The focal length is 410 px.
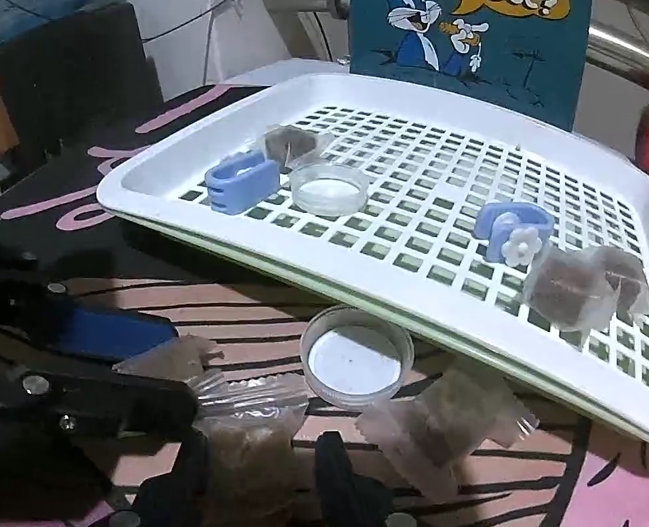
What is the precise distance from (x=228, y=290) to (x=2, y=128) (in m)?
0.363

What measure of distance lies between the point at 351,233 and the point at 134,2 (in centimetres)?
54.4

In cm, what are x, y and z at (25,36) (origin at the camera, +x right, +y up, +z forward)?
(-30.4, 27.3, 31.3)

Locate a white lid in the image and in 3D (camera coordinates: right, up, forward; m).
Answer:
[357, 365], at (0.013, -0.036, 0.145)

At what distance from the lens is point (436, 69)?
40.7 cm

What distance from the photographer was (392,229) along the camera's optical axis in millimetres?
198

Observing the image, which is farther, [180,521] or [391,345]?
[391,345]

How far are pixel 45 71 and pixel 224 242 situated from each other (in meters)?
0.393

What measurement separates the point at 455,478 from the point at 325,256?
3.35 inches

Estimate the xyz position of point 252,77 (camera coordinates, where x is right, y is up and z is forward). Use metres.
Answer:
(-0.083, 0.243, 0.488)

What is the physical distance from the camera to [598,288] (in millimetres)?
144

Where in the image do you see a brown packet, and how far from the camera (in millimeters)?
(249,457), 110 millimeters

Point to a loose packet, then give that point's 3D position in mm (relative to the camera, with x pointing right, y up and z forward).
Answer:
(444,423), at (37, -46, 113)

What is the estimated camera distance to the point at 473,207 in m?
0.220

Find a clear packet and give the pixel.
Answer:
(249, 390)

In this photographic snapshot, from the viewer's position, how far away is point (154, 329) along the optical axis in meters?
0.135

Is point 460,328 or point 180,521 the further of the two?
point 460,328

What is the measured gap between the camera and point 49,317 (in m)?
0.115

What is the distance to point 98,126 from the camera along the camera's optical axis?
445mm

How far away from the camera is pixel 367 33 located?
41.7 cm

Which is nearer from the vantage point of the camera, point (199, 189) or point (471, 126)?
point (199, 189)
